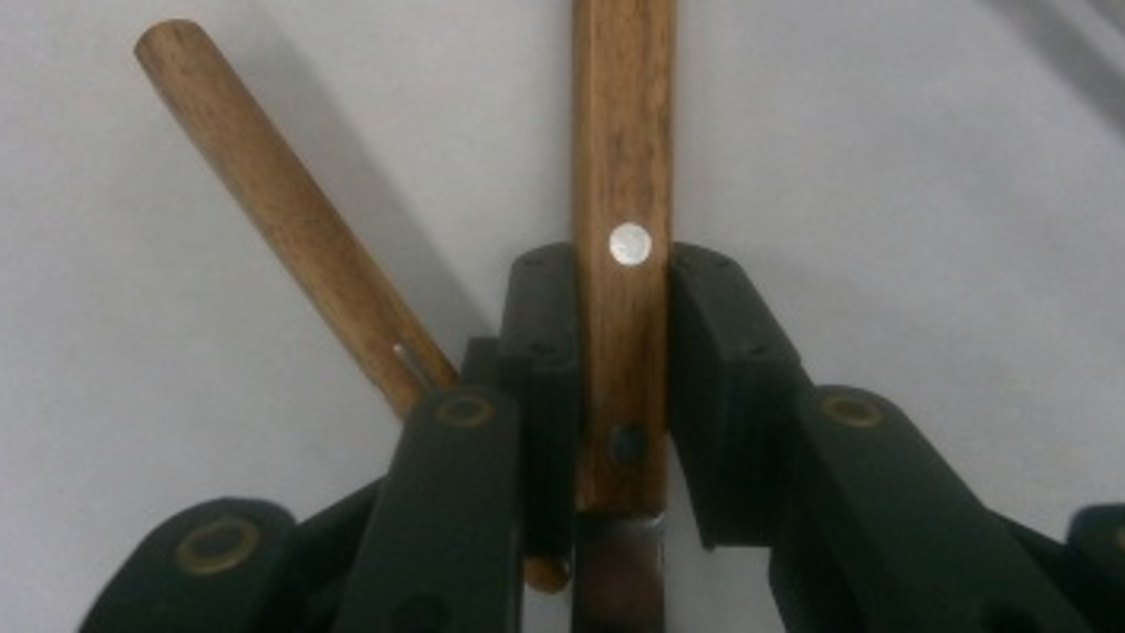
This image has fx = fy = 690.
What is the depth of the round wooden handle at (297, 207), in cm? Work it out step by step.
True size ≈ 1.0 cm
Opposite edges: (263, 233), (319, 192)
Apparent size = √((319 - 263)² + (233 - 192)²) = 69 px
Depth = focal length × true size / apparent size = 690 × 1.0 / 69 = 10.0 cm
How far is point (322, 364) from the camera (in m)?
0.11
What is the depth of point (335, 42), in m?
0.12
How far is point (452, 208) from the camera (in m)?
0.11
